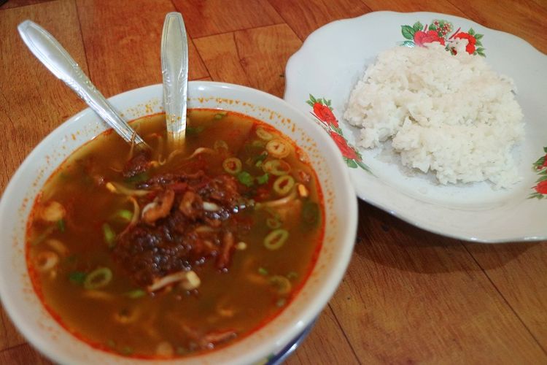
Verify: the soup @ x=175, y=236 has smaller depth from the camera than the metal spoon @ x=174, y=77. Yep.
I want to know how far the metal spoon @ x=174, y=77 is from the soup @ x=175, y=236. 10.6 centimetres.
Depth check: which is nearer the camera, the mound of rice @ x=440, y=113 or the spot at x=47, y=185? The spot at x=47, y=185.
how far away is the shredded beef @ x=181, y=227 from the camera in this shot 31.1 centimetres.
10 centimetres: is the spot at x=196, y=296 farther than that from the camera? Yep.
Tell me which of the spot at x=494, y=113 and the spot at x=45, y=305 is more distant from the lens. The spot at x=494, y=113.
